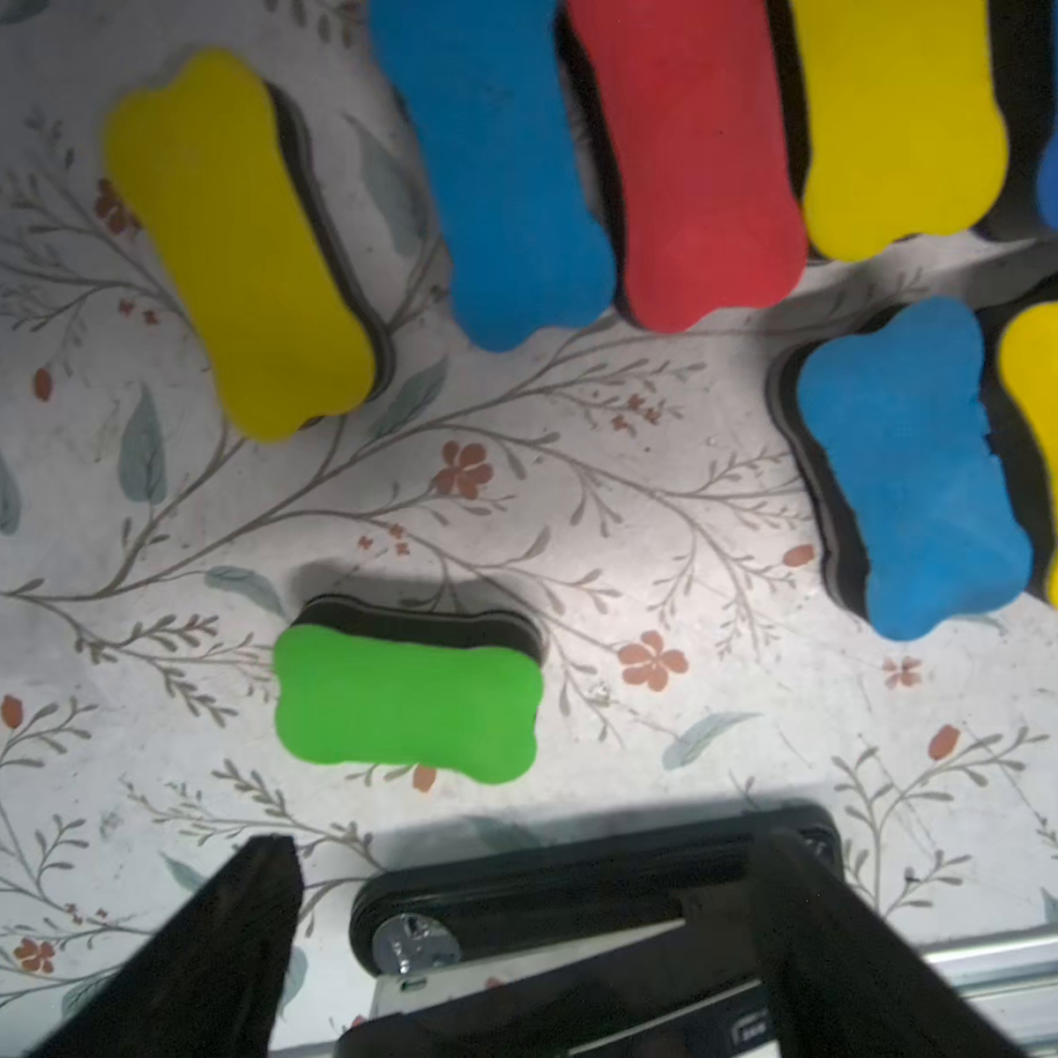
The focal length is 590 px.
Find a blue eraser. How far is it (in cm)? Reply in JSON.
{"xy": [471, 63], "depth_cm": 11.5}
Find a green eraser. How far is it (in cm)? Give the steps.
Position in the image: (400, 689)
Opposite edges: (277, 676), (538, 702)
Apparent size = sqrt((538 - 277)^2 + (702 - 676)^2) = 262 px
Actual size ≈ 6.9 cm
Distance = focal length * actual size / apparent size = 590 * 6.9 / 262 = 15.5 cm
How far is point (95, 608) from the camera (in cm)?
17.5
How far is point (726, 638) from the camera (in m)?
0.17
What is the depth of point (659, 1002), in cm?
14.6
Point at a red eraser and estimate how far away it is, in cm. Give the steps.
Position in the image: (682, 56)
Opposite edges: (616, 167), (785, 134)
Apparent size = sqrt((785 - 616)^2 + (167 - 134)^2) = 172 px
Actual size ≈ 3.3 cm
Distance = focal length * actual size / apparent size = 590 * 3.3 / 172 = 11.3 cm
